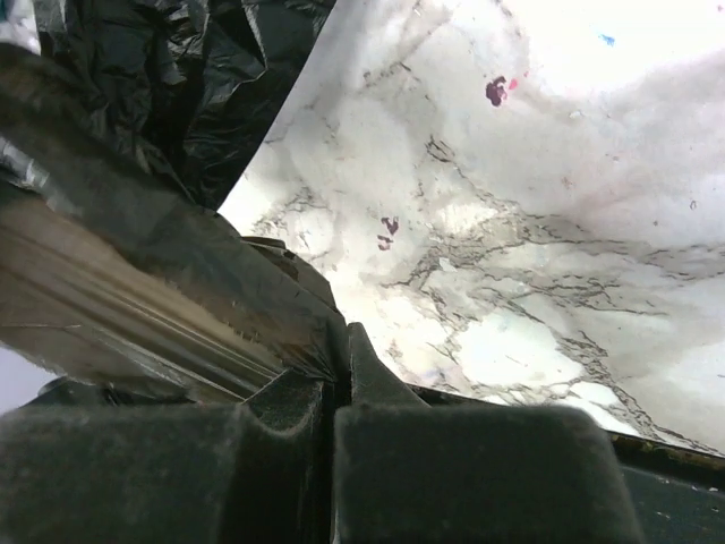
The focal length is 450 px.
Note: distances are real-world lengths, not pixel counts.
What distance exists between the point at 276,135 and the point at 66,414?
231 millimetres

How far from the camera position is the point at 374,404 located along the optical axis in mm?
80

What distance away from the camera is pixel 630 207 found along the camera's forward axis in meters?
0.145

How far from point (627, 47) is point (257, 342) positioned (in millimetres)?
136

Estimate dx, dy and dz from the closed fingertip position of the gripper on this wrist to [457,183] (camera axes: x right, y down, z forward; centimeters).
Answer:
(4.3, -5.8, 3.5)

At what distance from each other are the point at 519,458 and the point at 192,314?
10.2 cm

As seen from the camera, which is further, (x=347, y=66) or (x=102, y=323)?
(x=347, y=66)

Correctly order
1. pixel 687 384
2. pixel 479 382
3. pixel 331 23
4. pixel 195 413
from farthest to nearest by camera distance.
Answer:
pixel 479 382, pixel 331 23, pixel 687 384, pixel 195 413

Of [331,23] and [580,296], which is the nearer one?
[580,296]

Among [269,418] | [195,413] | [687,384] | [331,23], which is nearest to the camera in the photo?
[195,413]

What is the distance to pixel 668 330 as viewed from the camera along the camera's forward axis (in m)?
0.151

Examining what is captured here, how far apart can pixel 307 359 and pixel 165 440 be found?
7.8cm

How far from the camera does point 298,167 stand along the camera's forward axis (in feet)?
0.802

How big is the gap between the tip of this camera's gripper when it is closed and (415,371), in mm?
107

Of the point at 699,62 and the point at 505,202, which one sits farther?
the point at 505,202

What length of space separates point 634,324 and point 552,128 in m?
0.076

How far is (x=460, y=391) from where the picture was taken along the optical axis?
0.228m

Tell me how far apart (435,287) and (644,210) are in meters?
0.094

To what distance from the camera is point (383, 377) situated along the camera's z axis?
9.6 centimetres

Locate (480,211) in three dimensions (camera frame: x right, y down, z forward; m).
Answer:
(0.047, -0.026, 0.181)

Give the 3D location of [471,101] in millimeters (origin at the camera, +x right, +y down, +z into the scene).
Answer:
(40, -65, 166)

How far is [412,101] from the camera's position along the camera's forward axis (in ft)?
0.599

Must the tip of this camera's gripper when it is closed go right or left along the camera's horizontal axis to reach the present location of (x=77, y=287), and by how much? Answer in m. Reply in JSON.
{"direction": "left", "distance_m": 0.067}

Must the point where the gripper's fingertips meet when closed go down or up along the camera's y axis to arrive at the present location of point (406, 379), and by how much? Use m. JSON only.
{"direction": "down", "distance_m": 0.040}

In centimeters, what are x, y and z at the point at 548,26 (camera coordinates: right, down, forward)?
(5.8, -7.9, 14.0)

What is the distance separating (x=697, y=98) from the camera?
4.85 inches

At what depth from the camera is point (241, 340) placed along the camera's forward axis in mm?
116
